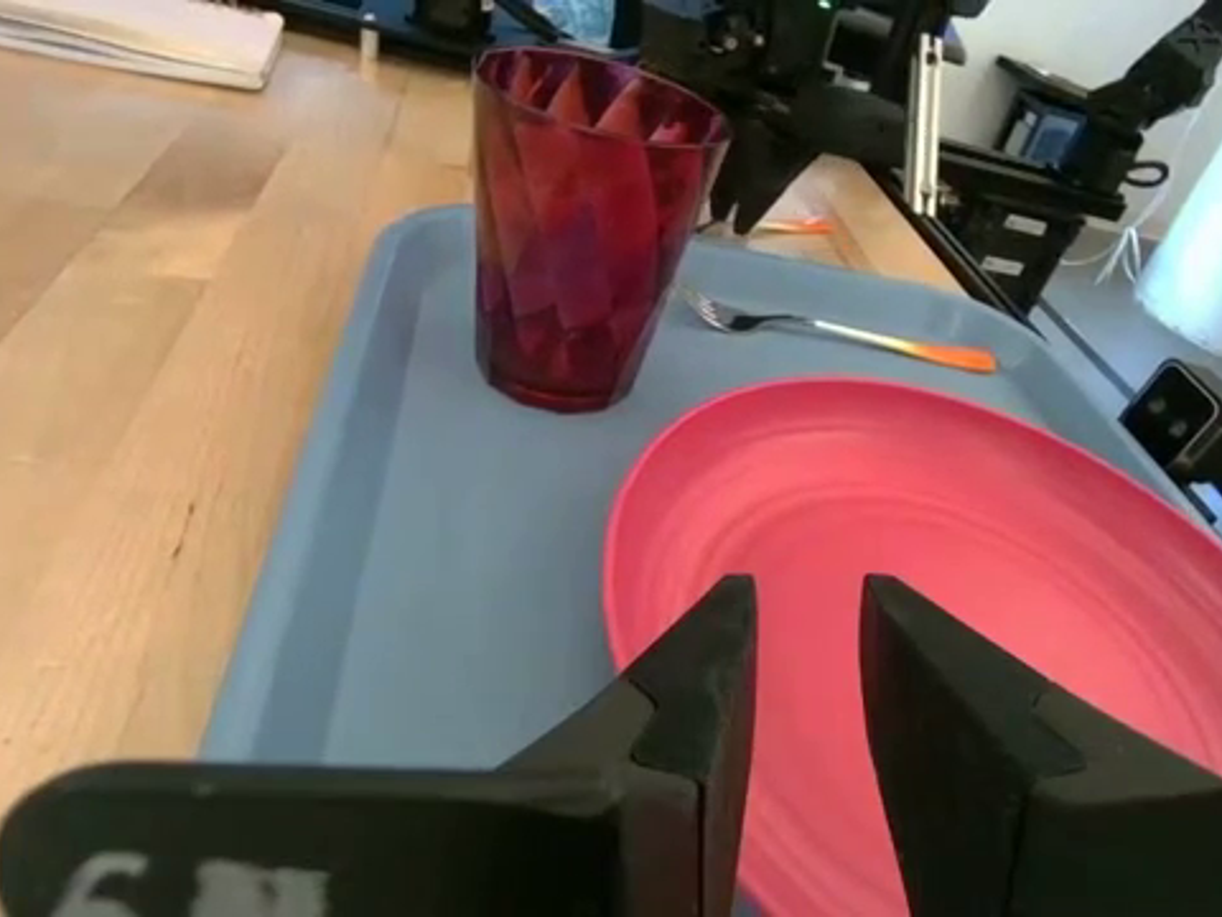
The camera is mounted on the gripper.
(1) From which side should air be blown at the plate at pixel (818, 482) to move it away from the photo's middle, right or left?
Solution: left
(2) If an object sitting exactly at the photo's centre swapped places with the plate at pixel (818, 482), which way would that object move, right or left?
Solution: right
